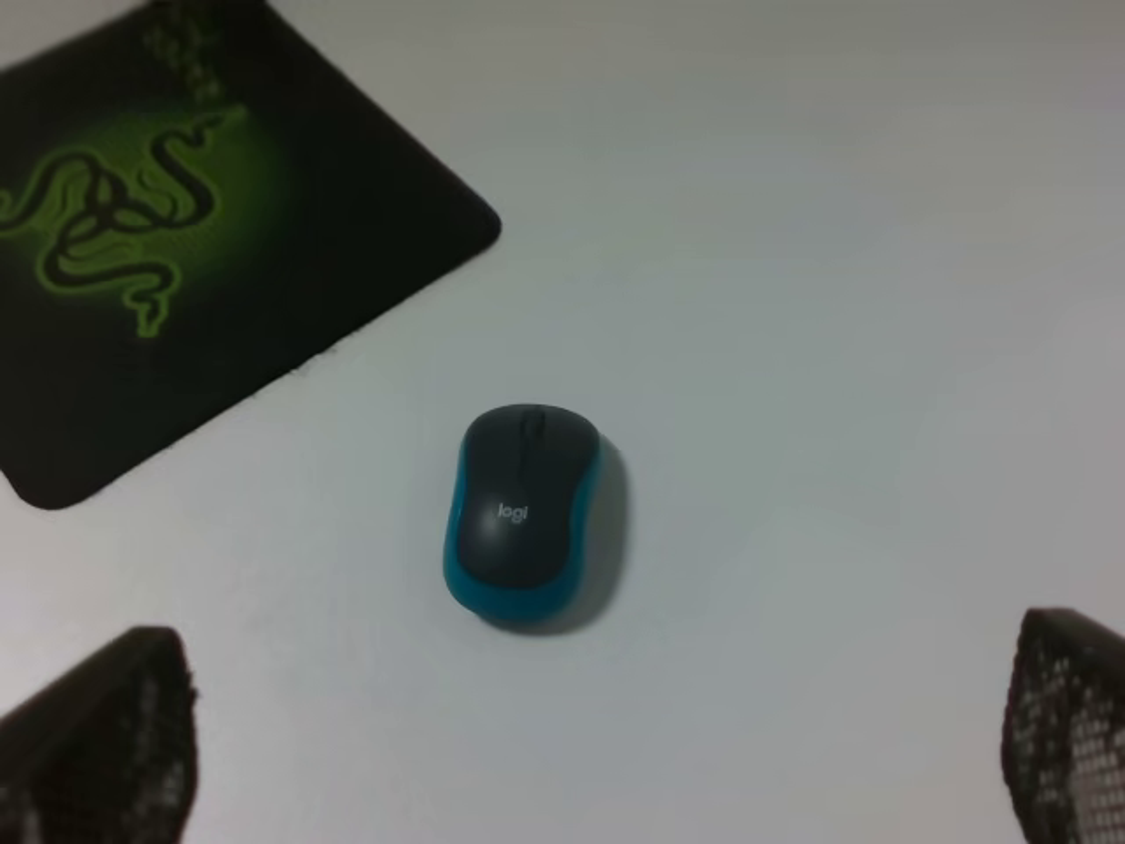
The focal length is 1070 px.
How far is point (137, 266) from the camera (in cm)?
51.8
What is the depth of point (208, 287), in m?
0.511
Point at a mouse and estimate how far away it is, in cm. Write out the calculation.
Location: (529, 465)
Edge pixels: (503, 622), (539, 405)
Size in pixels = sqrt((539 - 503)^2 + (622 - 405)^2) = 220 px
Actual size: about 9.1 cm
Distance from the camera = focal length * actual size / size in pixels = 1070 * 9.1 / 220 = 44.3 cm
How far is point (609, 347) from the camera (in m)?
0.487
